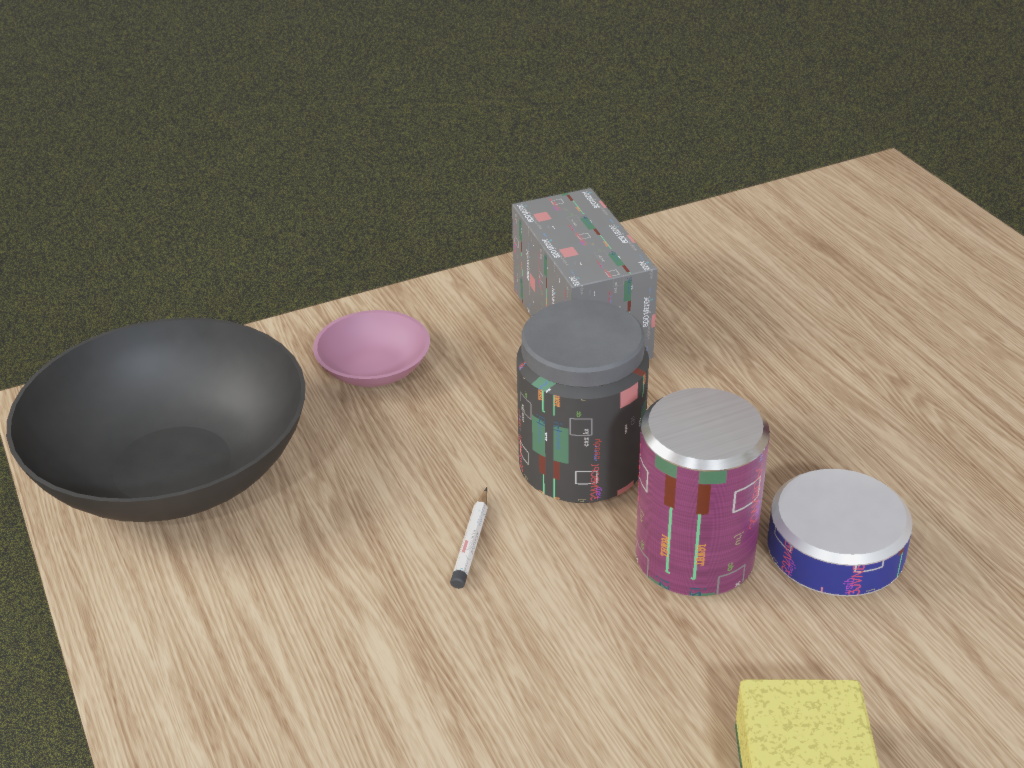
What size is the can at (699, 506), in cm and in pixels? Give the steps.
Real span ≈ 12.6 cm
Opposite edges: (693, 596), (708, 388)
Apparent span = √((708 - 693)² + (596 - 388)²) = 209 px
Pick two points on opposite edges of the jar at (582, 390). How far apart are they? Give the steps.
Real span ≈ 13.1 cm
Opposite edges: (582, 300), (582, 502)
Apparent span = 502 - 300 = 202 px
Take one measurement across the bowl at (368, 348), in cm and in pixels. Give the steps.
Real span ≈ 8.4 cm
Opposite edges: (313, 348), (428, 348)
Apparent span = 428 - 313 = 115 px
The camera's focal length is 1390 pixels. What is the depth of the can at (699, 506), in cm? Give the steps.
Depth = focal length · real span / apparent span = 1390 · 12.6 / 209 = 83.8 cm
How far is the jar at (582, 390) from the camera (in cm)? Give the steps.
Depth = focal length · real span / apparent span = 1390 · 13.1 / 202 = 90.1 cm
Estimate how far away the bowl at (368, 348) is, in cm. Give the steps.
Depth = focal length · real span / apparent span = 1390 · 8.4 / 115 = 101.5 cm
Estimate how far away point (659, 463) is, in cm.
79.1
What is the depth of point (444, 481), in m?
0.933
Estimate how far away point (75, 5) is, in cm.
333.1
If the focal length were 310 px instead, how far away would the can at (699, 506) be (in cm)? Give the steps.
Depth = focal length · real span / apparent span = 310 · 12.6 / 209 = 18.7 cm
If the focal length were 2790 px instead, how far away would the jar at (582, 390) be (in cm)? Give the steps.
Depth = focal length · real span / apparent span = 2790 · 13.1 / 202 = 180.9 cm
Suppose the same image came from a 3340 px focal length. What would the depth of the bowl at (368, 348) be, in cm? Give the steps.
Depth = focal length · real span / apparent span = 3340 · 8.4 / 115 = 244.0 cm
